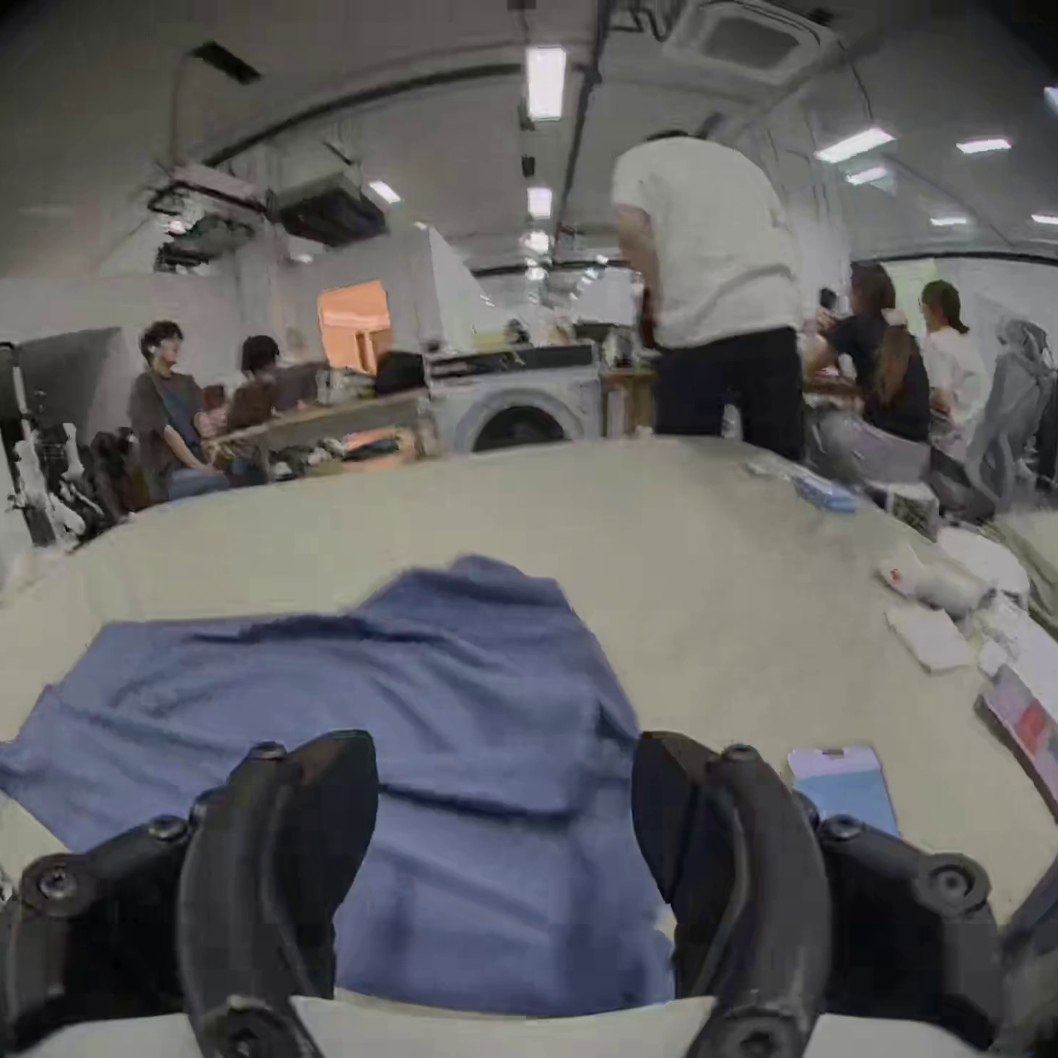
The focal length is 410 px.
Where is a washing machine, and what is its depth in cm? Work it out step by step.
Pixel: (529, 394)
Edges: (432, 408), (601, 387)
Apparent size = sqrt((601 - 432)**2 + (408 - 387)**2) = 170 px
True size ~ 59.4 cm
Distance = focal length * true size / apparent size = 410 * 59.4 / 170 = 143.3 cm
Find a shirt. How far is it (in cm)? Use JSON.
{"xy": [727, 248], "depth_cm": 76.2}
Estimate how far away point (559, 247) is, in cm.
646.8
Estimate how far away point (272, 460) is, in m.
1.684
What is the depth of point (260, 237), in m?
4.150
